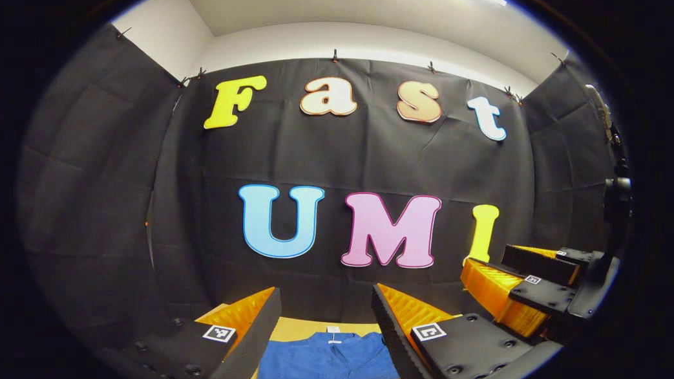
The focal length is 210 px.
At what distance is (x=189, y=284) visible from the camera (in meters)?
0.727

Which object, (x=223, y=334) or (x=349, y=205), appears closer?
(x=223, y=334)

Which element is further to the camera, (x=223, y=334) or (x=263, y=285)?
(x=263, y=285)

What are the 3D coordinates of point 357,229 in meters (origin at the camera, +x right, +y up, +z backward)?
(0.076, -0.163, -0.735)

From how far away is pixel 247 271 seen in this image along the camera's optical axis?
742 mm

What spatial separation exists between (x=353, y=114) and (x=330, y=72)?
0.295 meters

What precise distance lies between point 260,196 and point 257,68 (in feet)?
2.454

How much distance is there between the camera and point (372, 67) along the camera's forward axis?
838 mm

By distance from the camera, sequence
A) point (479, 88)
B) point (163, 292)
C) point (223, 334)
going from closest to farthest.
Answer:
point (223, 334), point (163, 292), point (479, 88)

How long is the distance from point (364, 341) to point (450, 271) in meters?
0.452

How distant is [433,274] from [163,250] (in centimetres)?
122.3

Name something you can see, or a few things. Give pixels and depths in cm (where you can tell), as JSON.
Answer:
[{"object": "garment", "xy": [327, 368]}, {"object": "white tag", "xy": [333, 330], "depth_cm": 63.1}]

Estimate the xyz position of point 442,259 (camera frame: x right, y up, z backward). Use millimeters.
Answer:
(419, -300, -696)

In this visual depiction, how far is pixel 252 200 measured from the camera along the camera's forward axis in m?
0.759

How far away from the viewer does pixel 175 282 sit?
0.691 m

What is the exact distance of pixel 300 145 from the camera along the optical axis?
795 millimetres

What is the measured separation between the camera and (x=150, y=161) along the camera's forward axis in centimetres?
69.2

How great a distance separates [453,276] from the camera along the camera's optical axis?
2.245 feet
